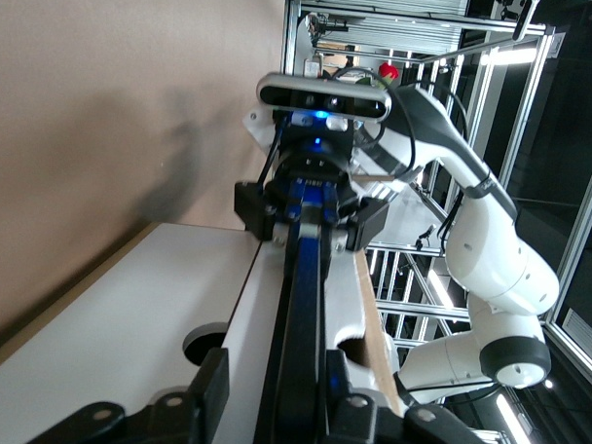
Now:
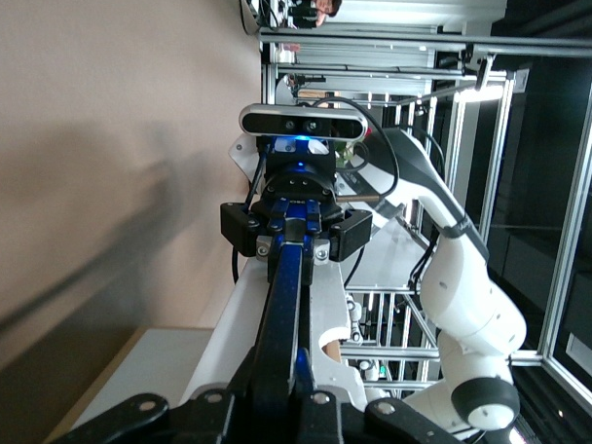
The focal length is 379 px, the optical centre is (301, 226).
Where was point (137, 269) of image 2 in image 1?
[151, 158]
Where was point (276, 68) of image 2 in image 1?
[299, 5]
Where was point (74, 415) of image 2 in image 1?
[81, 285]
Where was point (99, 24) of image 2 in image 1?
out of view
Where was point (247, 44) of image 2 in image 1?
out of view
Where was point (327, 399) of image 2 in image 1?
on the gripper
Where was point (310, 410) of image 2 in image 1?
on the gripper
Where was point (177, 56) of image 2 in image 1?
out of view
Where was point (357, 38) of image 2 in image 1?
out of view
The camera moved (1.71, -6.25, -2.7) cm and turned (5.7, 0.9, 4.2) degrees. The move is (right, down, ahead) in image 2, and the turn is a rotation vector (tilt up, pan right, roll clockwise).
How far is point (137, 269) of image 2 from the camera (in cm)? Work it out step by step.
In image 1: (151, 158)
Lens distortion: small
With the camera's turn undone = (151, 158) rotated by (-5.7, -0.9, -4.2) degrees = (143, 207)
Parallax in y = 207 - 269 = -62 px
Pixels from centre = 207 - 226 = -19 px
Depth = (focal length * move down - pixels from centre * move ahead) / parallax = (379 * (-6.25) - (-19) * (-2.7)) / (-62) = (-2368.75 - 51.3) / (-62) = -2420.05 / (-62) = 39.0 cm
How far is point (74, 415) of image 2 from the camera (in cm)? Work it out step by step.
In image 1: (81, 285)
Lens distortion: small
With the camera's turn undone = (81, 285) rotated by (-5.7, -0.9, -4.2) degrees = (74, 342)
Parallax in y = 342 - 415 = -73 px
Pixels from centre = 342 - 226 = 116 px
Depth = (focal length * move down - pixels from centre * move ahead) / parallax = (379 * (-6.25) - 116 * (-2.7)) / (-73) = (-2368.75 - (-313.2)) / (-73) = -2055.55 / (-73) = 28.2 cm
